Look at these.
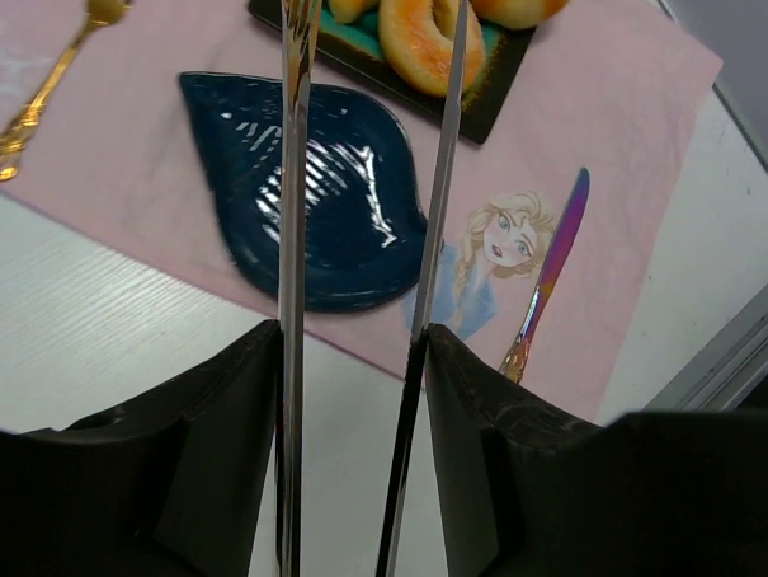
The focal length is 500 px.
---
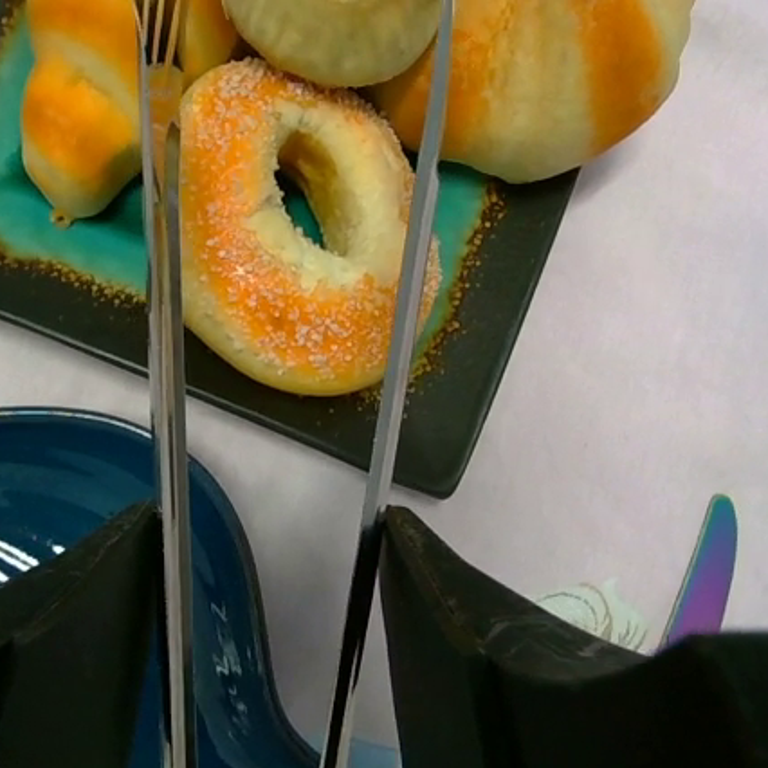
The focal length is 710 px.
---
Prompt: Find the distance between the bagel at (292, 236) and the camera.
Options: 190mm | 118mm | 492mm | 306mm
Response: 190mm

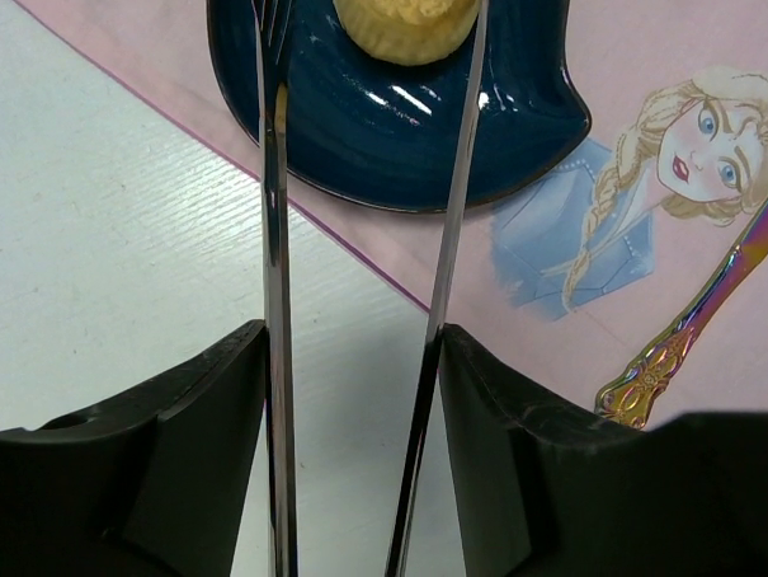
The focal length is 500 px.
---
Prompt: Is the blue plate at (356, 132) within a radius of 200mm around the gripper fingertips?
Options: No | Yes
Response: Yes

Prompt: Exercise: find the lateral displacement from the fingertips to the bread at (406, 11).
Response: 18mm to the right

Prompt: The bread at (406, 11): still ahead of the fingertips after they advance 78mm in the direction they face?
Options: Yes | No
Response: Yes

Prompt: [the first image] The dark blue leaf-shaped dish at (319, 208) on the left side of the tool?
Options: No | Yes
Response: Yes

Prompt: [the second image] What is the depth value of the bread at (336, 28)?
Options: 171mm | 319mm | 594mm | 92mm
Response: 171mm

